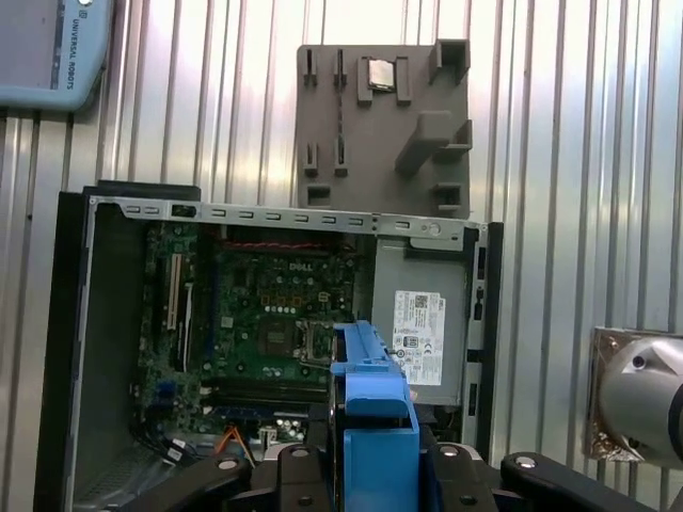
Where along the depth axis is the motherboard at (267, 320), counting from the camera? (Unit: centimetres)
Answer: 49.1 cm.
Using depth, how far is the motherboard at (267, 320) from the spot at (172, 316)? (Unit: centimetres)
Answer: 10.7 cm.
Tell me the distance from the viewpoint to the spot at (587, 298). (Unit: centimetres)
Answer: 51.9 cm.
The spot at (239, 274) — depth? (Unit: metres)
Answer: 0.493 m.
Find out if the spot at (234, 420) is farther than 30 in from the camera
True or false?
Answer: False.
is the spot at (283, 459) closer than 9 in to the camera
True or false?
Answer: True.
